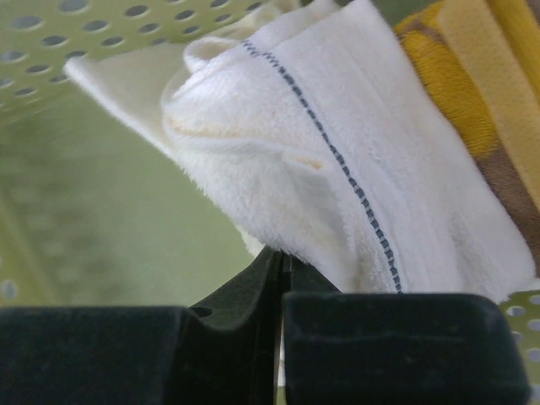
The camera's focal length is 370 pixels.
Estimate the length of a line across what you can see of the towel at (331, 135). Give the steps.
True span ≈ 8.7 cm
Opposite edges: (246, 232), (404, 54)
Apparent span = sqrt((404 - 246)^2 + (232 - 54)^2) = 238 px
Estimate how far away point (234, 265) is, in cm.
19.5
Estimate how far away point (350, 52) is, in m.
0.13
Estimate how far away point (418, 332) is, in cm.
3.2
